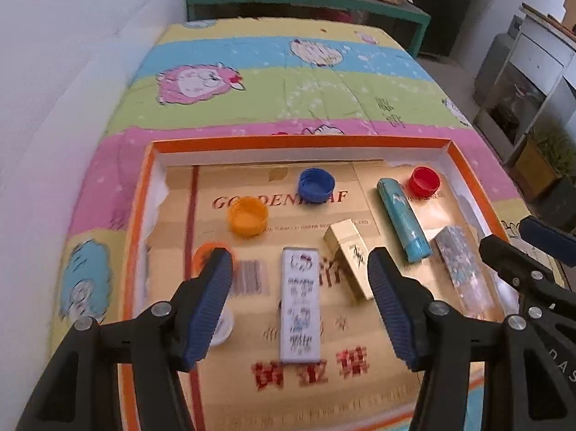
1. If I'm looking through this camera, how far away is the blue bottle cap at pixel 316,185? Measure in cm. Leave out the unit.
24.2
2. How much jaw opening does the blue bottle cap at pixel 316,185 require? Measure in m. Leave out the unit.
0.032
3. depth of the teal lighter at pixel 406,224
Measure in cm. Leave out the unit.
21.5
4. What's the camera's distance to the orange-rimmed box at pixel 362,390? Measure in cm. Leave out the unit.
14.4
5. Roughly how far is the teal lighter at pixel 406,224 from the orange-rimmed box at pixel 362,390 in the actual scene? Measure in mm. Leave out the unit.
132
